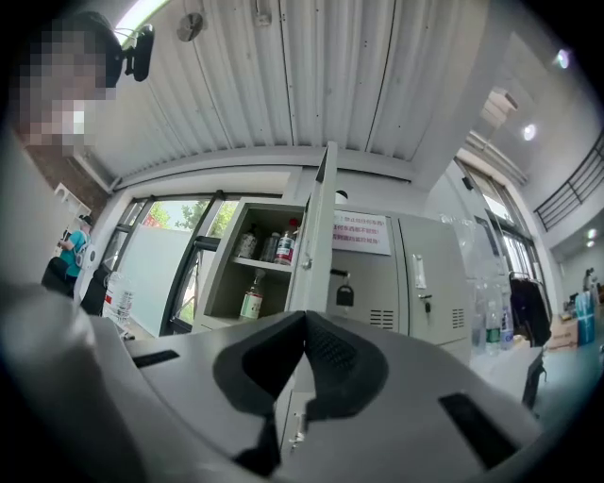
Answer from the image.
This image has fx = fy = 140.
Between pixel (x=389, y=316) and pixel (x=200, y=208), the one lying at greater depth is pixel (x=200, y=208).
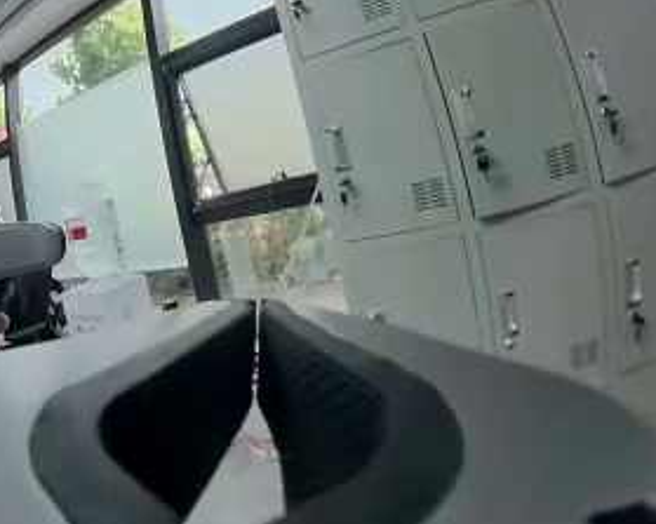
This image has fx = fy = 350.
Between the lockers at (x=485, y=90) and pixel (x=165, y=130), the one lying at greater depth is pixel (x=165, y=130).
